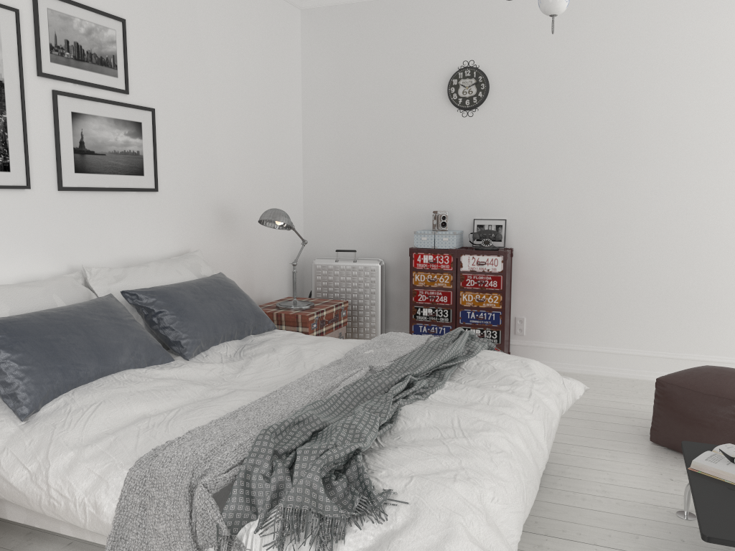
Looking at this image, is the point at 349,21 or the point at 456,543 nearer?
the point at 456,543

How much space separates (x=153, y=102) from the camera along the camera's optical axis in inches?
148

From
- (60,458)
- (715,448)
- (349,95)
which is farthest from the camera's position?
(349,95)

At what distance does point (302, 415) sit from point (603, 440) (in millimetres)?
2131

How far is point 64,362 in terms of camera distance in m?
2.42

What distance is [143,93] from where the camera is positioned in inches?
145

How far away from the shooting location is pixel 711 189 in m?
4.36

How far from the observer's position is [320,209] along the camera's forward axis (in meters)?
5.49

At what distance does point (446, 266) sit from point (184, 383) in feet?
8.60

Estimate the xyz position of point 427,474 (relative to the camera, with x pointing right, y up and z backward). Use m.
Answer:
(0.18, -0.58, -1.87)

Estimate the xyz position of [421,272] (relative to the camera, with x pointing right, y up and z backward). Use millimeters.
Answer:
(419, 19, -4920)

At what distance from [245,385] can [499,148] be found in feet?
9.74

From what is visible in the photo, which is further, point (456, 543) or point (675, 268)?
point (675, 268)

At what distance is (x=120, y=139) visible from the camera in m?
3.52

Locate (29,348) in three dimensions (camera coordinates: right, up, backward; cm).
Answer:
(-126, -27, -237)

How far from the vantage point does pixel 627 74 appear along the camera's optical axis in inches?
176

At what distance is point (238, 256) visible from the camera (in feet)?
15.3

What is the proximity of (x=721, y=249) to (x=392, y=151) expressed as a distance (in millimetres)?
2521

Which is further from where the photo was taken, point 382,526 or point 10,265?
point 10,265

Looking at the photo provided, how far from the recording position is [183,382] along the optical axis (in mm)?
2670

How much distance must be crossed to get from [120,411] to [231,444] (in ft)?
1.98

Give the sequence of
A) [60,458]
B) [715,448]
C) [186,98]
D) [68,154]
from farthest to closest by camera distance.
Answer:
1. [186,98]
2. [68,154]
3. [715,448]
4. [60,458]

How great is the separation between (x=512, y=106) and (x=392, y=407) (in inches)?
125
